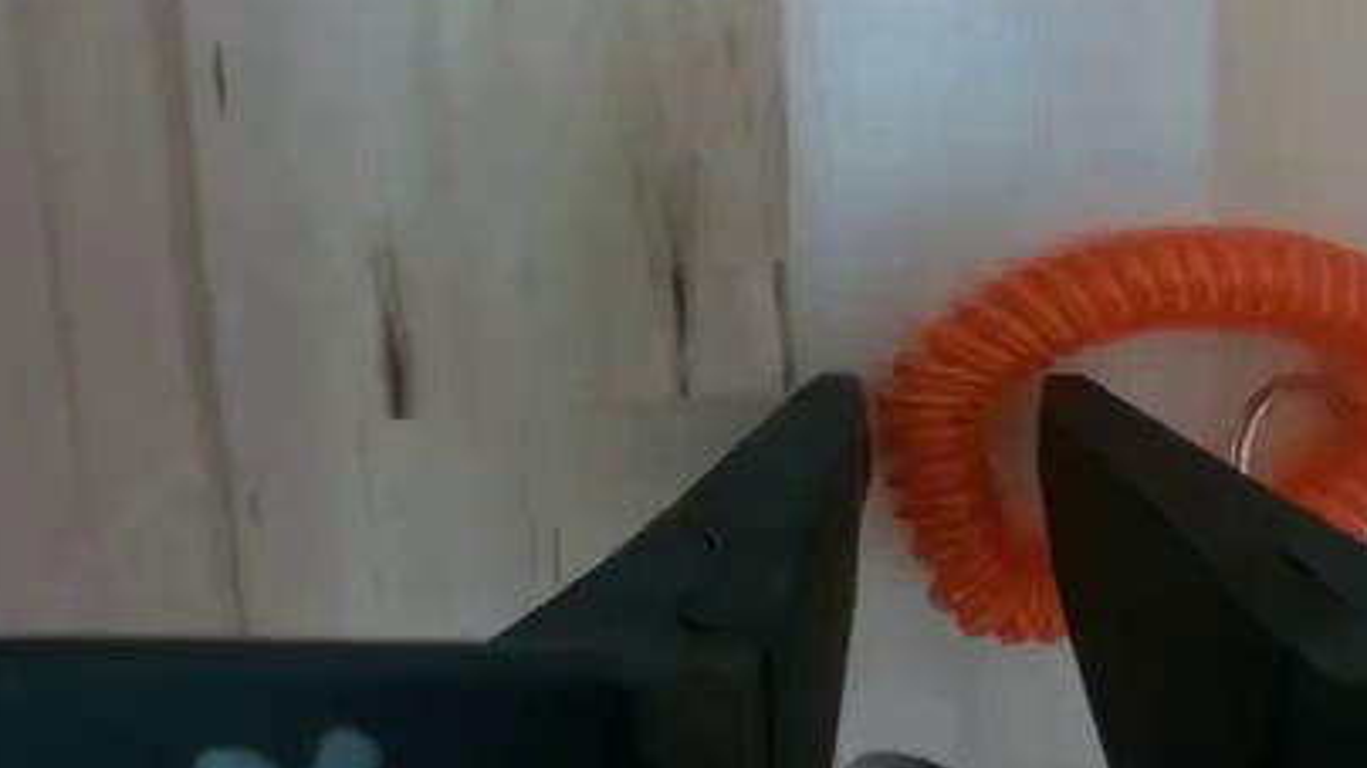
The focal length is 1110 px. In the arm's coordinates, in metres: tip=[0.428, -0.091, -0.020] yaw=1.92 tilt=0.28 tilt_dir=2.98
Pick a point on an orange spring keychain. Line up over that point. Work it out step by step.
Orange spring keychain: pixel (1179, 289)
Spot straight below the gripper: (951, 410)
Error right in the image: about 0.017 m
Error up in the image: about 0.014 m
Image right, in the arm's axes = (cos(yaw), sin(yaw)) = (cos(1.92), sin(1.92)) = (-0.342, 0.940)
Image up, in the arm's axes = (-sin(yaw), cos(yaw)) = (-0.940, -0.342)
Move = error right * image right + error up * image up = 0.017 * (-0.342, 0.940) + 0.014 * (-0.940, -0.342) = (-0.019, 0.011) m
New position = tip + move = (0.428, -0.091) + (-0.019, 0.011) = (0.409, -0.080) m
Length of the move = sqrt((-0.019)^2 + 0.011^2) = 0.022 m
Already lined up (within 0.02 m)? 0.022 >= 0.02, so no
